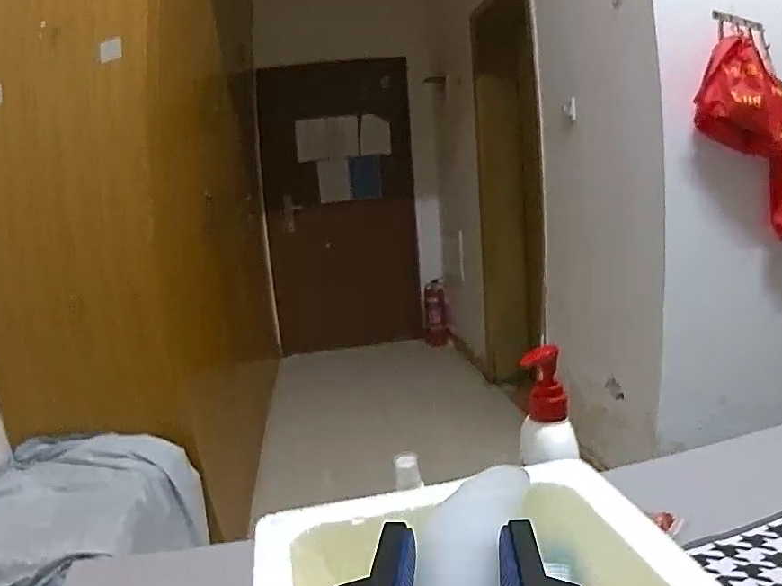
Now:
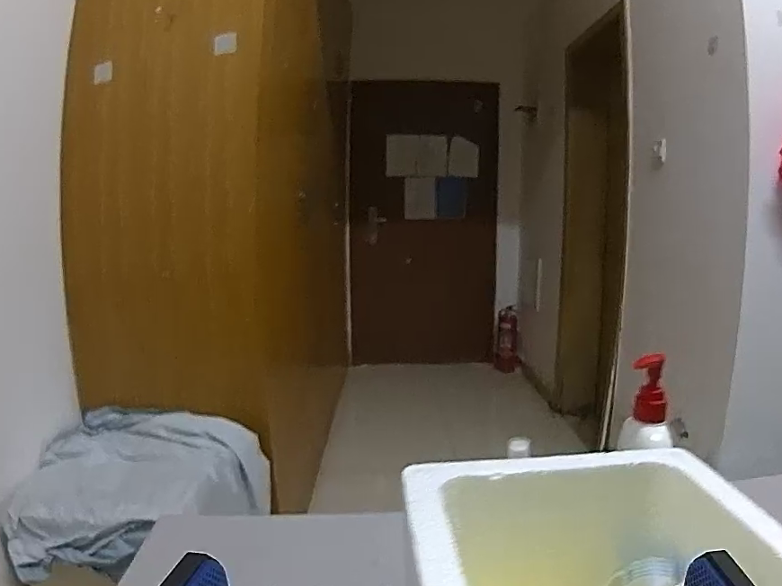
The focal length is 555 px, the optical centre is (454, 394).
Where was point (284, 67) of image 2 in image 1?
[176, 67]
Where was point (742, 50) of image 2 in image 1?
[647, 1]
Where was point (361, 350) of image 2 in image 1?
[290, 340]
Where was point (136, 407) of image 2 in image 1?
[62, 435]
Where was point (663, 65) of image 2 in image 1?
[568, 23]
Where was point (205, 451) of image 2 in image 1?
[133, 473]
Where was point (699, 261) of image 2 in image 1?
[618, 219]
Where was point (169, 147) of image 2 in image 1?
[63, 165]
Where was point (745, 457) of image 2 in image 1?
[687, 419]
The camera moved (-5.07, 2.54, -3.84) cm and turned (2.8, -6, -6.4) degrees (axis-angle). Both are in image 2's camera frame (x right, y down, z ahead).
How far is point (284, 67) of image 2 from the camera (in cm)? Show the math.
Same point in image 1: (176, 67)
Lens distortion: too large to triangulate
Depth by eye ~ 140.7 cm
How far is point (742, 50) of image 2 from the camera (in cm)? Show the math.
Same point in image 1: (647, 1)
Lens distortion: too large to triangulate
Depth by eye ~ 115.2 cm
